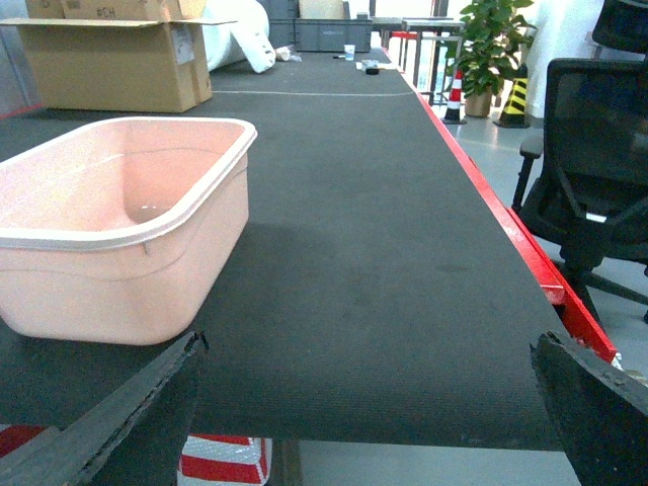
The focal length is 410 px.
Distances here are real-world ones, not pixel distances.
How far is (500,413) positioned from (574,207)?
119.7 centimetres

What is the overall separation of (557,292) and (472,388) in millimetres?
212

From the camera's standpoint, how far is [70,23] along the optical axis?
3.603 ft

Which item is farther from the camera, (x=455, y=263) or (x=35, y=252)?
(x=455, y=263)

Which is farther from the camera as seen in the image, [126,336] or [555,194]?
[555,194]

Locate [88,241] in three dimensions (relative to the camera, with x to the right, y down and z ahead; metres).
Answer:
(-0.173, -0.009, 0.293)

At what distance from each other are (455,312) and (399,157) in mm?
535

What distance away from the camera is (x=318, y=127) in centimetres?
111.8

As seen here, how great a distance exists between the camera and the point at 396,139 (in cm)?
102.2

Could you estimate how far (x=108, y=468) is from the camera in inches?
2.51

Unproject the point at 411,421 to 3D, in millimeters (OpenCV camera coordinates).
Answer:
(72, 147, 354)

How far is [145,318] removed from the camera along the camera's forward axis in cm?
36.1

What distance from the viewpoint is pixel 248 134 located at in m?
0.507

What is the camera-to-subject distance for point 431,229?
61.1 centimetres

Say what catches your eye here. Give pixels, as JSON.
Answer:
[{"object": "office chair", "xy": [592, 152]}]

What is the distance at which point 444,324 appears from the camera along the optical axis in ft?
1.398

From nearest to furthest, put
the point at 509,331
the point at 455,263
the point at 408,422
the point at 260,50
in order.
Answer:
the point at 408,422 → the point at 509,331 → the point at 455,263 → the point at 260,50

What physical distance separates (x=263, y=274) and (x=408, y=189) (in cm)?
36.0
